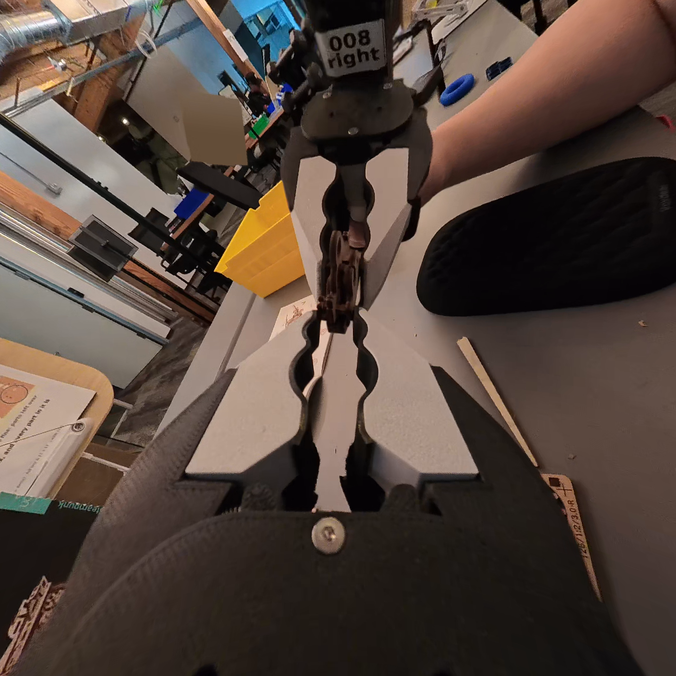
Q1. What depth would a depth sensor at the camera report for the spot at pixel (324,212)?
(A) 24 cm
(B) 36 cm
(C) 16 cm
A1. C

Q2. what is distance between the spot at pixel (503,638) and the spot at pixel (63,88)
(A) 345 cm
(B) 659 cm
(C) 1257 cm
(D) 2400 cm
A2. B

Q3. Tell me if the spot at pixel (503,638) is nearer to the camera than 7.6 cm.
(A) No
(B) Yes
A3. B

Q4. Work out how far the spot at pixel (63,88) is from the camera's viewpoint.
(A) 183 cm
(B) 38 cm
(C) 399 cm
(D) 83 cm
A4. C

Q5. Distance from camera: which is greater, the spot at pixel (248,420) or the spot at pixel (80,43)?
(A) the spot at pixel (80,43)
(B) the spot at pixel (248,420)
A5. A

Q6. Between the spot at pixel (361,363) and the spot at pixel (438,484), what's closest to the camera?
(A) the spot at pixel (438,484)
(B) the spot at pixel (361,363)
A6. A

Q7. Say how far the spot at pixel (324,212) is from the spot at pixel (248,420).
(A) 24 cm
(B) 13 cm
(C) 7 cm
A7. B

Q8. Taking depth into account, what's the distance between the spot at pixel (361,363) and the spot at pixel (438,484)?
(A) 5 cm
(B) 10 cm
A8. A

